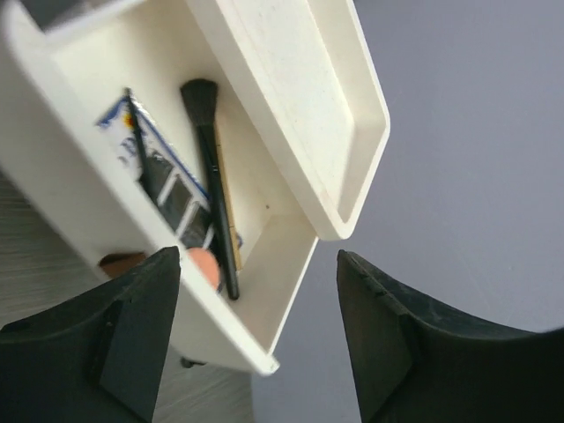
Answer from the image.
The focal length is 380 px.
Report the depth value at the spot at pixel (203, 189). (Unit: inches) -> 12.5
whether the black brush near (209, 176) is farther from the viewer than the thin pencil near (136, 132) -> yes
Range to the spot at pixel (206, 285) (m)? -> 0.224
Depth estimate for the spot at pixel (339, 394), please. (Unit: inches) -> 22.9
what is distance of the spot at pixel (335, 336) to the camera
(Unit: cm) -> 58.9
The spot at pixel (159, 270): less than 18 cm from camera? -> yes
